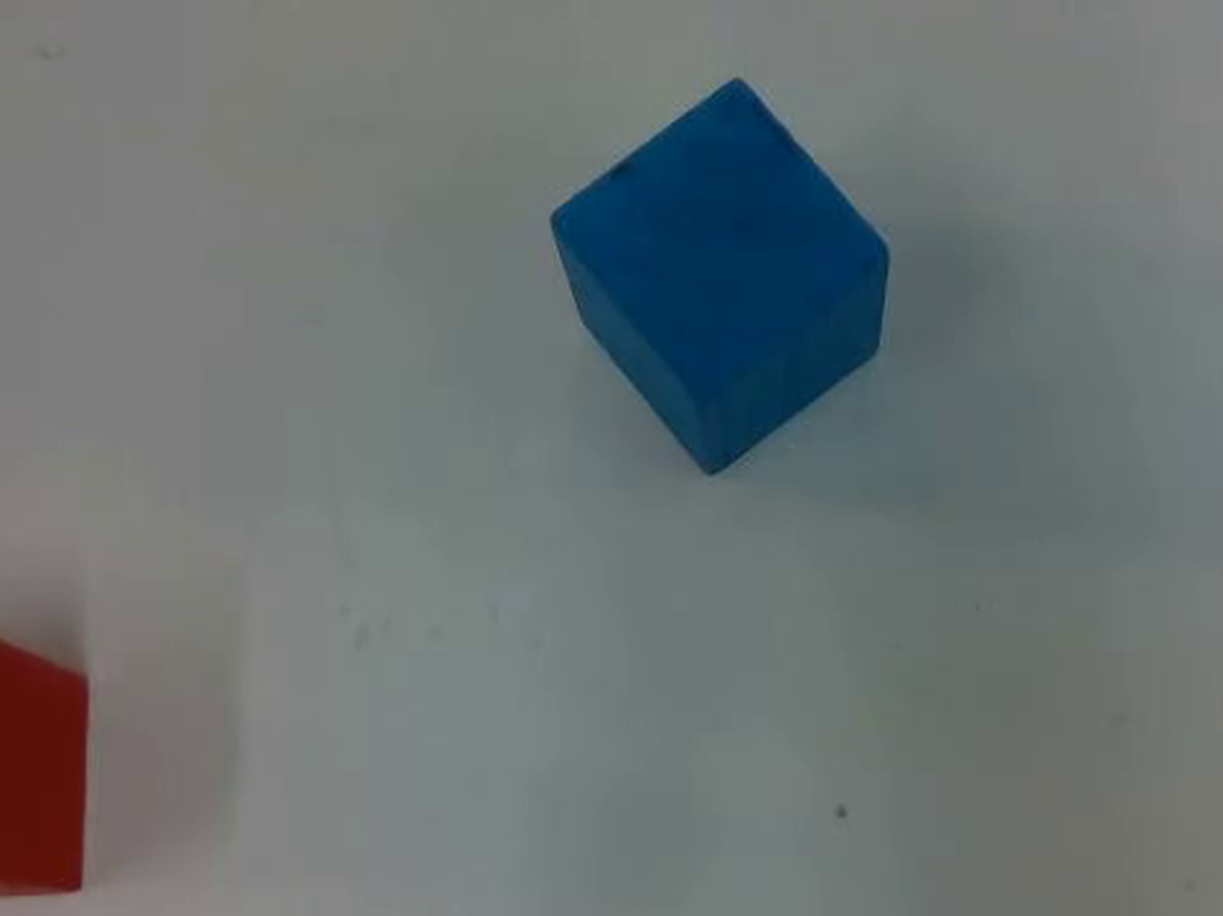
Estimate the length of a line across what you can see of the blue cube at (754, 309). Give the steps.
Real size ≈ 6.6 cm
Opposite edges: (636, 151), (819, 395)
Apparent size = √((819 − 636)² + (395 − 151)²) = 305 px
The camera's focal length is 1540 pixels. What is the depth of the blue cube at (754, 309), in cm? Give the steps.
Depth = focal length × real size ÷ apparent size = 1540 × 6.6 ÷ 305 = 33.3 cm
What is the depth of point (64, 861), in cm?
32.8
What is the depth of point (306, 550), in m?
0.351
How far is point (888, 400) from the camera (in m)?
0.354
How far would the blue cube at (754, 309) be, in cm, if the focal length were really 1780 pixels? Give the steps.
Depth = focal length × real size ÷ apparent size = 1780 × 6.6 ÷ 305 = 38.5 cm
